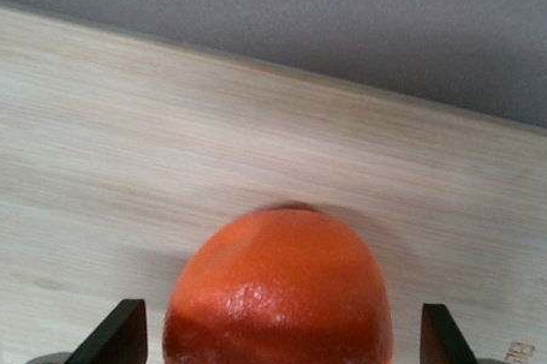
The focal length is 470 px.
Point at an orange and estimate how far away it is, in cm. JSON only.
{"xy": [279, 328], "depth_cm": 13.0}
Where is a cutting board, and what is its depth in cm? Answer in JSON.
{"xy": [111, 148], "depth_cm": 17.2}
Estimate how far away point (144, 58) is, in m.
0.16
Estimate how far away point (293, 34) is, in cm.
16.8
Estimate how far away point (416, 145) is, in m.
0.17
